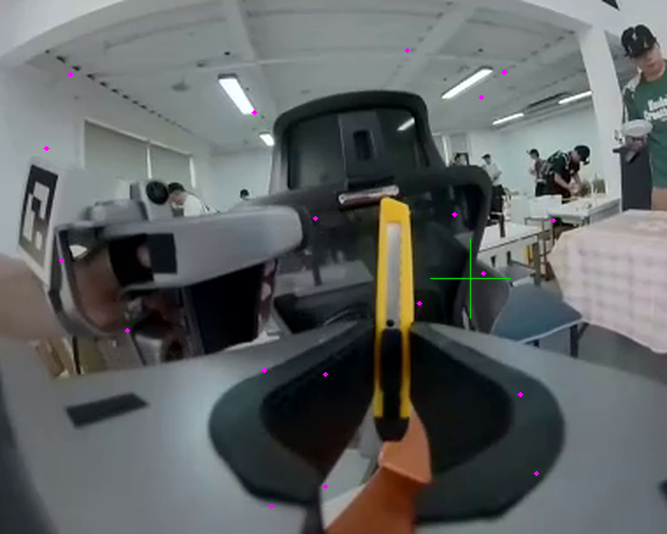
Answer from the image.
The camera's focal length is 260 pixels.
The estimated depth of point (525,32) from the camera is 5 feet.
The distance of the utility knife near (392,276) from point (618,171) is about 10 feet.
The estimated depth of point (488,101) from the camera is 11 feet.
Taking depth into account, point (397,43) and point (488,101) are 7 feet apart.
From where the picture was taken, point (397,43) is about 7 feet away.
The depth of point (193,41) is 6 feet.
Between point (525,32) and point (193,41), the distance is 11 feet.
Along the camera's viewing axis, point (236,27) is 5 feet out.
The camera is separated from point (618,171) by 5 feet.
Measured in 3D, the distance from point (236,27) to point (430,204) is 7 feet.
